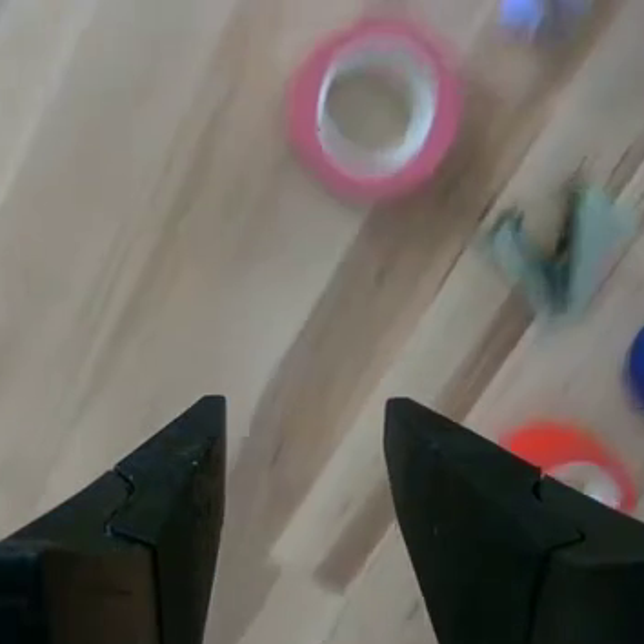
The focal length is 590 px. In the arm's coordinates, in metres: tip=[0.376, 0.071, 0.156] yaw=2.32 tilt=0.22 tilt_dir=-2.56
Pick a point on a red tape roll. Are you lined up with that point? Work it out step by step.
Red tape roll: at (384, 46)
Spot straight below the gripper: (265, 330)
Offset right in the picture ≈ 0.042 m
Offset up in the picture ≈ 0.108 m
Picture right, in the arm's axes = (cos(yaw), sin(yaw)) = (cos(2.32), sin(2.32)) = (-0.681, 0.732)
Picture up, in the arm's axes = (-sin(yaw), cos(yaw)) = (-0.732, -0.681)
Move = offset right · picture right + offset up · picture up = 0.042 · (-0.681, 0.732) + 0.108 · (-0.732, -0.681) = (-0.108, -0.043) m
Goal = tip + move = (0.376, 0.071) + (-0.108, -0.043) = (0.268, 0.028) m
Length of the move = √((-0.108)² + (-0.043)²) = 0.116 m
Lined up (within 0.02 m)? 0.116 ≥ 0.02, so no
